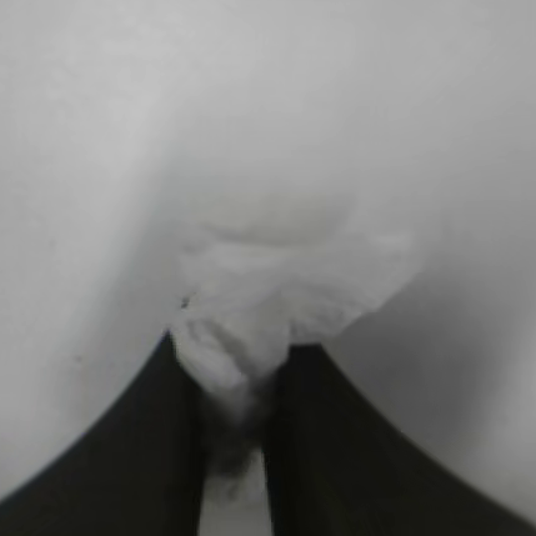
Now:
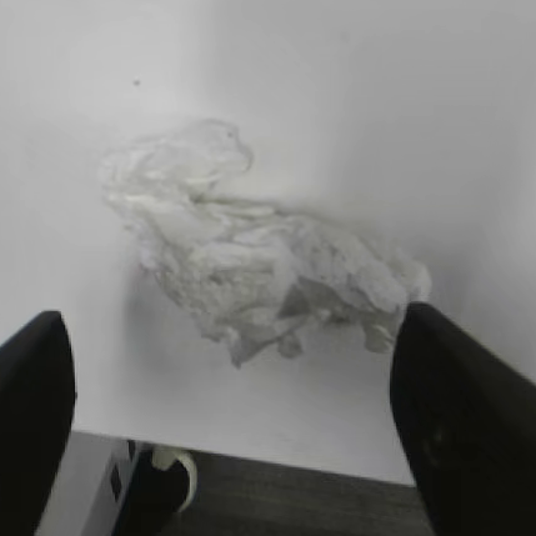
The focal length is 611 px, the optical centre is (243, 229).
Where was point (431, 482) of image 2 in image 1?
on the gripper
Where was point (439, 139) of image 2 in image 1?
out of view
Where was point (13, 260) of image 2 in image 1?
out of view
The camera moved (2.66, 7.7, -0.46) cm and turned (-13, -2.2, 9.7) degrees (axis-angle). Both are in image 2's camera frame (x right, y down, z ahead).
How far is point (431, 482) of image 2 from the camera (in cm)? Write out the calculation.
Match in image 1: it moves with the camera, so can't triangulate
Estimated depth ≈ 10.5 cm
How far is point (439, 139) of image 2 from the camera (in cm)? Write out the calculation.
Match in image 1: out of view, so can't triangulate
Estimated depth ≈ 15.6 cm
